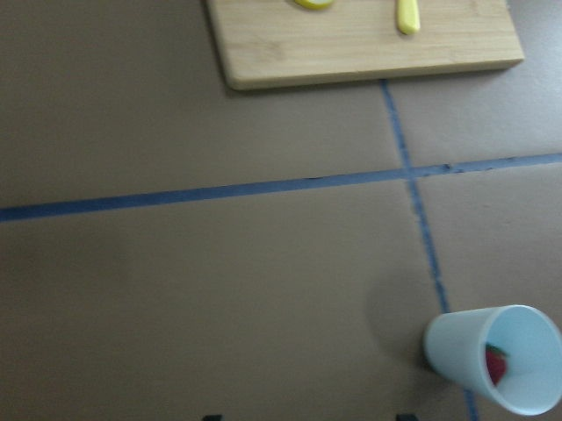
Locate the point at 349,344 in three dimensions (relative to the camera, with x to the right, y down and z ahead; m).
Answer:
(0.057, 0.112, 0.347)

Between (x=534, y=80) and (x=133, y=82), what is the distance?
0.433m

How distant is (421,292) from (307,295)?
11.0cm

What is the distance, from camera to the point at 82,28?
0.335 metres

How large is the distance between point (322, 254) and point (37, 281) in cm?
22.1

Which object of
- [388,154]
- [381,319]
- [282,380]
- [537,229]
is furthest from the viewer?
[537,229]

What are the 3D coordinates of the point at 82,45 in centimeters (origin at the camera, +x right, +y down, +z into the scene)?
(-16.2, -13.7, 33.3)

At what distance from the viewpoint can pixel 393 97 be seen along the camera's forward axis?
16.04 inches

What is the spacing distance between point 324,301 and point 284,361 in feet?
0.194

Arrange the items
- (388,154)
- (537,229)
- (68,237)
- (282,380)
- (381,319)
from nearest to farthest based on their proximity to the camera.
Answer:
(68,237)
(282,380)
(381,319)
(388,154)
(537,229)

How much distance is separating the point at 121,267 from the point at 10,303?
7.6cm

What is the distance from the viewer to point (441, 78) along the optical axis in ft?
1.404

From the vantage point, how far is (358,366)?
1.134ft

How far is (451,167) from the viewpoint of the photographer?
1.348ft

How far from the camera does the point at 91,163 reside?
0.318 metres

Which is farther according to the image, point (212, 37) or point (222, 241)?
point (212, 37)

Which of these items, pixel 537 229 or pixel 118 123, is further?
pixel 537 229

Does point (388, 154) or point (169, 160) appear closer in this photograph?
point (169, 160)

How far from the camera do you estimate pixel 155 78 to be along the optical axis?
345mm

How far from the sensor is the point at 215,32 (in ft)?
1.183

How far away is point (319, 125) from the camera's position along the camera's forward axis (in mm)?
379

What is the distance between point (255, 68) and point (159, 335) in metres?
0.235

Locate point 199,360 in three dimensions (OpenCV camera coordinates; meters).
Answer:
(-0.063, 0.113, 0.313)
